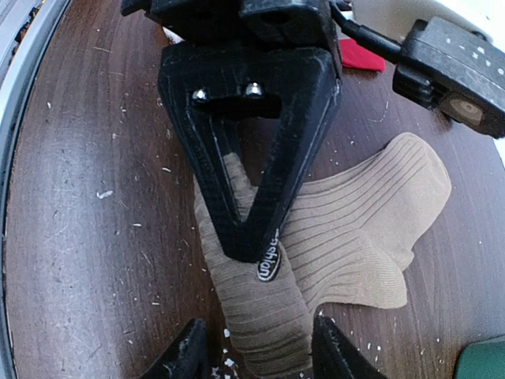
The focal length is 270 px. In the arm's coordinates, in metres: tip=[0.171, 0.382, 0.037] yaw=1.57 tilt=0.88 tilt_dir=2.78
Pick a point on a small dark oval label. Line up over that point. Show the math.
Small dark oval label: at (269, 264)
Where the gripper would land: (252, 329)
Error right in the image ≈ 0.005 m
Error up in the image ≈ 0.027 m
Image right, in the arm's axes = (cos(yaw), sin(yaw)) = (cos(1.57), sin(1.57)) = (0.001, 1.000)
Image up, in the arm's axes = (-sin(yaw), cos(yaw)) = (-1.000, 0.001)
Move = error right × image right + error up × image up = 0.005 × (0.001, 1.000) + 0.027 × (-1.000, 0.001) = (-0.027, 0.005) m
New position = tip + move = (0.171, 0.382) + (-0.027, 0.005) = (0.144, 0.387) m
Length of the move = √((-0.027)² + 0.005²) = 0.027 m
Lined up before the move (within 0.02 m)? 0.027 ≥ 0.02, so no
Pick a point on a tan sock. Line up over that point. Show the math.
Tan sock: at (355, 224)
Where the gripper would land: (252, 329)
Error right in the image ≈ 0.077 m
Error up in the image ≈ 0.055 m
Image right, in the arm's axes = (cos(yaw), sin(yaw)) = (cos(1.57), sin(1.57)) = (0.001, 1.000)
Image up, in the arm's axes = (-sin(yaw), cos(yaw)) = (-1.000, 0.001)
Move = error right × image right + error up × image up = 0.077 × (0.001, 1.000) + 0.055 × (-1.000, 0.001) = (-0.055, 0.077) m
New position = tip + move = (0.171, 0.382) + (-0.055, 0.077) = (0.116, 0.459) m
Length of the move = √((-0.055)² + 0.077²) = 0.095 m
Lined up before the move (within 0.02 m)? 0.095 ≥ 0.02, so no
